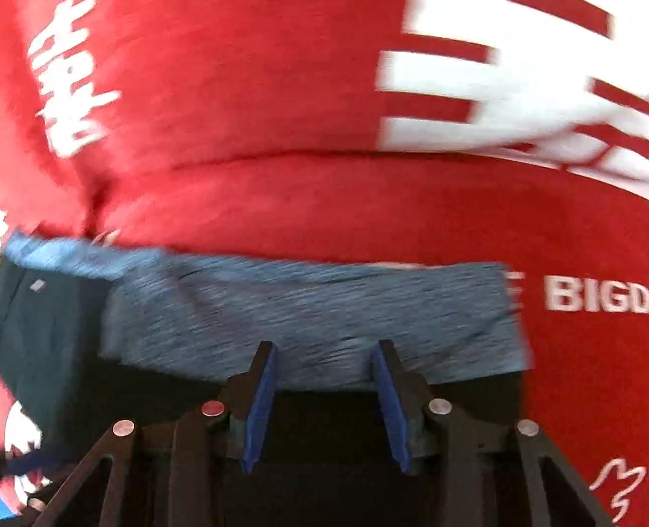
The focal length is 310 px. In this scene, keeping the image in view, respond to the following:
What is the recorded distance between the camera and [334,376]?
142 millimetres

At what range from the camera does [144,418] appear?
0.144 meters

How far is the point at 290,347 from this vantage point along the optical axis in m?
0.152

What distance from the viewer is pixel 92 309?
19.4 centimetres

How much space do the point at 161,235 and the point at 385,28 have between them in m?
0.227

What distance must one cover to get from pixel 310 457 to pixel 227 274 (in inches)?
4.88

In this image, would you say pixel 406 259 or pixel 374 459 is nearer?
pixel 374 459

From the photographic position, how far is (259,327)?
16.2 cm

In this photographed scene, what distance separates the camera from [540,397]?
0.469 feet

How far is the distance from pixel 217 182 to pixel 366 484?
239mm

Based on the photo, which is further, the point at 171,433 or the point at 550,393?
the point at 550,393

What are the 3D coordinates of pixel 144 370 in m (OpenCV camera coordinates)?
(-0.112, 0.066, 0.158)

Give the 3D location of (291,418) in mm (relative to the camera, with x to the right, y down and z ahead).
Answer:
(-16, 77, 138)

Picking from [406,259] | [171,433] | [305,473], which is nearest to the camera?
[171,433]

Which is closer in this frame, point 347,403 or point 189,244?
point 347,403

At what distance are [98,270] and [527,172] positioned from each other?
14.42 inches

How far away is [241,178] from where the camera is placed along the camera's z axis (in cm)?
23.5

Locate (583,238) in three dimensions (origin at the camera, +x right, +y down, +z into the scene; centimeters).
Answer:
(20.1, -2.1, 17.4)

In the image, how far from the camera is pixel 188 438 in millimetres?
59

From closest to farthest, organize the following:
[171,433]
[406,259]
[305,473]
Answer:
[171,433] < [305,473] < [406,259]

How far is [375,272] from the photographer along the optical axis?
176 millimetres

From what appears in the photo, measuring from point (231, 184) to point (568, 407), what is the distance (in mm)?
301

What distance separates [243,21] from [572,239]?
0.259 metres
